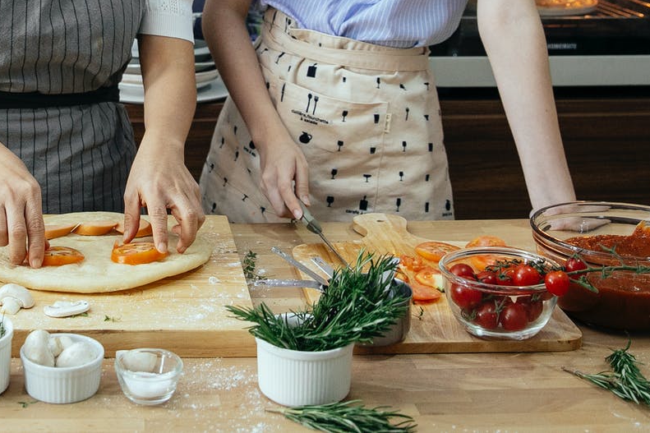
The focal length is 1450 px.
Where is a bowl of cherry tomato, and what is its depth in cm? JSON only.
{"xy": [502, 290], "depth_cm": 158.4}
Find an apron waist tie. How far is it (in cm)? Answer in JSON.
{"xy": [20, 99], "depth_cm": 199.0}
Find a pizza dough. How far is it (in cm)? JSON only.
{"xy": [93, 262], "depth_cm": 175.5}
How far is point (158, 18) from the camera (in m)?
2.029
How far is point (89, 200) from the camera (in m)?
2.072
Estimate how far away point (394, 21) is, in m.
2.039
